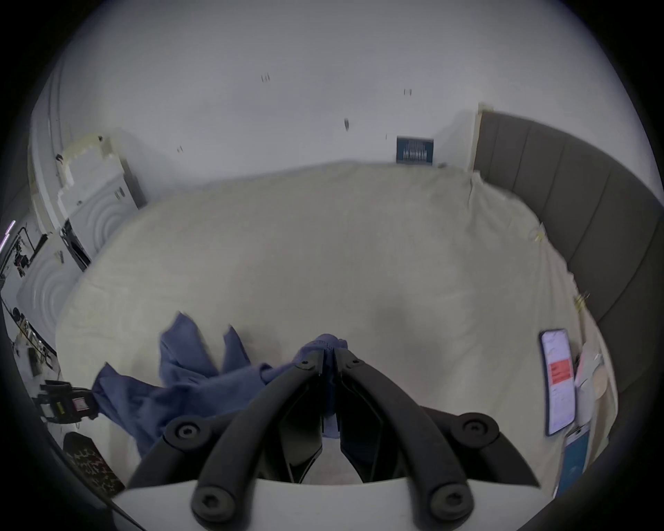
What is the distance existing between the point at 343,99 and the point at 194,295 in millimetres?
887

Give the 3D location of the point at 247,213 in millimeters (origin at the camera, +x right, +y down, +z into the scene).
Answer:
(-242, -150, 512)

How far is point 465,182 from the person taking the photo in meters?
0.540

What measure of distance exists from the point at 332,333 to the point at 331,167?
70.6 centimetres

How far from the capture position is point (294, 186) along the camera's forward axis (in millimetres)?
620

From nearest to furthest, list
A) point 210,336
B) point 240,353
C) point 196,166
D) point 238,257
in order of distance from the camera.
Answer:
1. point 240,353
2. point 210,336
3. point 238,257
4. point 196,166

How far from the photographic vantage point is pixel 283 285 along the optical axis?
0.313 metres

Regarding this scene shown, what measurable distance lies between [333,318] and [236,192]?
659 mm

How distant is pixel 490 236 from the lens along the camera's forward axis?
335 mm

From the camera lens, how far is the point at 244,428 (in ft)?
0.137

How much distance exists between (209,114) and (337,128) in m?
0.682

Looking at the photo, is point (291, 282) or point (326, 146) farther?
point (326, 146)

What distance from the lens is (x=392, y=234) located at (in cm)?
37.3

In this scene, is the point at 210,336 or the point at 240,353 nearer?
the point at 240,353

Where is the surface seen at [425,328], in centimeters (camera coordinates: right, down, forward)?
(12.5, 8.3, 23.5)

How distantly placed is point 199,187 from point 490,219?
1296mm

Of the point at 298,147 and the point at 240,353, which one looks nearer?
the point at 240,353

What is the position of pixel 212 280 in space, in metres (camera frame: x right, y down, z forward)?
(-0.232, 0.029, 0.334)

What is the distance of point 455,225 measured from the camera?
0.374 m

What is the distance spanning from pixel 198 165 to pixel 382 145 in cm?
102.3

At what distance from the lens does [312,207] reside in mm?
488

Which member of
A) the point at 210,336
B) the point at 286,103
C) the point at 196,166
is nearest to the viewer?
the point at 210,336

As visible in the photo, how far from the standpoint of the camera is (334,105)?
2.183 feet
